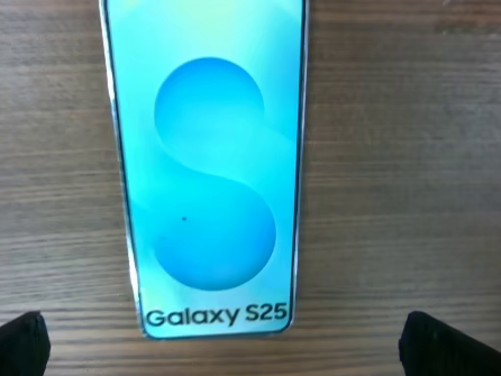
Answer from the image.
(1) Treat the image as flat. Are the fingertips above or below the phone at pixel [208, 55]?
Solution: Below.
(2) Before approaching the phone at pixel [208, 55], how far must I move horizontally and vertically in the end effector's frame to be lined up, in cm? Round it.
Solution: left: 1 / up: 6
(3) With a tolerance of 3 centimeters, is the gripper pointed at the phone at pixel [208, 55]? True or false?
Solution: False.
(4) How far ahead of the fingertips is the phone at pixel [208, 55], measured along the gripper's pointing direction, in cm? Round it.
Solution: 7
